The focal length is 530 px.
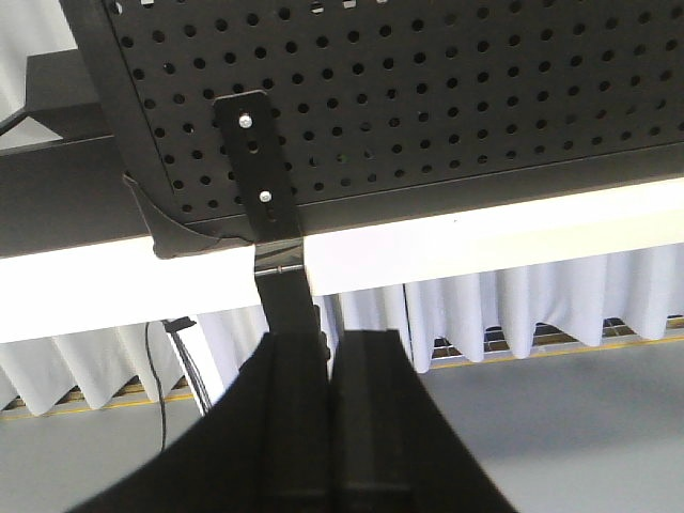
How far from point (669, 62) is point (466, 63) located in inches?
4.29

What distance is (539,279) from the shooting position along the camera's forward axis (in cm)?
123.3

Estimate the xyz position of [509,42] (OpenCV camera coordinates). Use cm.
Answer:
(9.3, -10.0, 27.4)

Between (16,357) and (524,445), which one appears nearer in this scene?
(524,445)

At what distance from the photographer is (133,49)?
0.269 meters

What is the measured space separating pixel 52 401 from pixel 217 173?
4.438 ft

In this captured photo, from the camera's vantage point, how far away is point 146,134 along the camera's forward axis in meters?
0.295

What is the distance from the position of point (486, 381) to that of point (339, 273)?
108.4 centimetres

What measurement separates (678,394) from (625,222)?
3.608 feet

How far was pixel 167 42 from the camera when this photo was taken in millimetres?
268

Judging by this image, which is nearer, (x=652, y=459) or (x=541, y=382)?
(x=652, y=459)

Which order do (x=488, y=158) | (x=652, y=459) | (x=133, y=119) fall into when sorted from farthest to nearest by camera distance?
(x=652, y=459) > (x=488, y=158) > (x=133, y=119)

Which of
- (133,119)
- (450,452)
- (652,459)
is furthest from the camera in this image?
(652,459)

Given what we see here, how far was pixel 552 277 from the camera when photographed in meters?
1.254

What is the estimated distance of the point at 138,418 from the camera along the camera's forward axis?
1.347 m

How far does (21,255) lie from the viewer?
0.373 metres

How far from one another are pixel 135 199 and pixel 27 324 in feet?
0.337

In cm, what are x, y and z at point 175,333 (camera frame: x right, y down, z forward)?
(-20.1, 12.9, 68.3)

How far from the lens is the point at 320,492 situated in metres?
0.069

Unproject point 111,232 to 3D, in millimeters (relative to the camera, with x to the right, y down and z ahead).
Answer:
(-152, -1, 366)

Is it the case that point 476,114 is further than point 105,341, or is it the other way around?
point 105,341

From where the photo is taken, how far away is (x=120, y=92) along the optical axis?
282mm

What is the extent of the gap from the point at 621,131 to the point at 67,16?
0.302 meters
